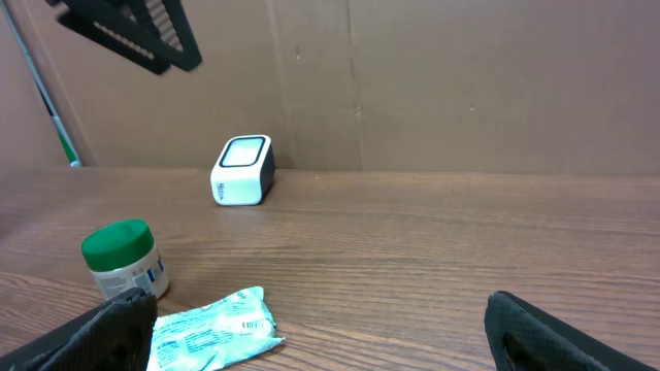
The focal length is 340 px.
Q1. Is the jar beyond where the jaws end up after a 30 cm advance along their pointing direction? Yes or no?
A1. No.

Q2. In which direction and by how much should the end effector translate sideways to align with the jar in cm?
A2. 21.2 to the left

